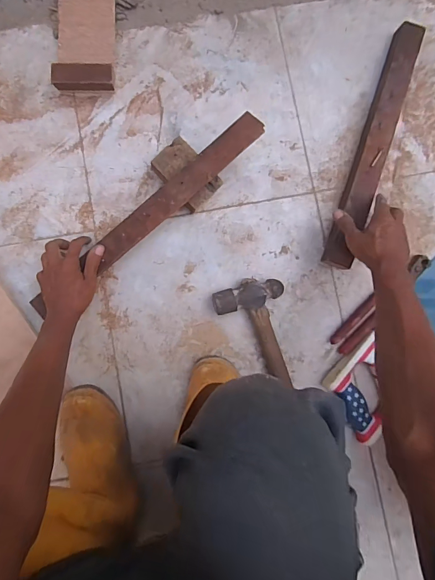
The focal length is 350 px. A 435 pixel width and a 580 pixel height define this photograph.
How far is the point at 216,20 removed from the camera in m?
0.595

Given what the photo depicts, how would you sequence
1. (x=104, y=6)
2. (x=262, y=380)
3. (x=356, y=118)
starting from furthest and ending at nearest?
(x=356, y=118)
(x=104, y=6)
(x=262, y=380)

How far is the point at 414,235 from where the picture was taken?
681 mm

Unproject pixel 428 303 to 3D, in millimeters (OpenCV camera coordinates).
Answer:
(361, 14, 680)

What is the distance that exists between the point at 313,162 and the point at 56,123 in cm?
47.6

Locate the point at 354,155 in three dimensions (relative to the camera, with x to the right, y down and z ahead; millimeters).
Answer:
(249, -252, 653)

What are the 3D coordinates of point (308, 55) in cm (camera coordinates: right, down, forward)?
(17.1, -44.3, 62.6)

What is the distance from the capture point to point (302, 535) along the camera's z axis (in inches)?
9.41

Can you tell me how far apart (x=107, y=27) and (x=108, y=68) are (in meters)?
0.106

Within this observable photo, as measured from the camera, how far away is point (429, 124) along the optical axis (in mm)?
670

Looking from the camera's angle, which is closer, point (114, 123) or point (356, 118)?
point (114, 123)

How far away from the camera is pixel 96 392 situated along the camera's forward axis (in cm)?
57.2

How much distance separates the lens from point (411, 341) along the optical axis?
1.469 ft

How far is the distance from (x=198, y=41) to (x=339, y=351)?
2.011 ft

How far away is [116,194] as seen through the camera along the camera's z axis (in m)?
0.594

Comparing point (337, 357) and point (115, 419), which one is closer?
point (115, 419)

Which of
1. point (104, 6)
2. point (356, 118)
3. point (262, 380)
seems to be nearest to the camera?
point (262, 380)

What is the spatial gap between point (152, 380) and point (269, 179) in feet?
1.339

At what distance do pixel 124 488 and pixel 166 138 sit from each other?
557 millimetres

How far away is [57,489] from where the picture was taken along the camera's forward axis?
49.8 centimetres

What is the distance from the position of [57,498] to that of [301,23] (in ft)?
2.838

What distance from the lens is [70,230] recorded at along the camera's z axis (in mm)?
590
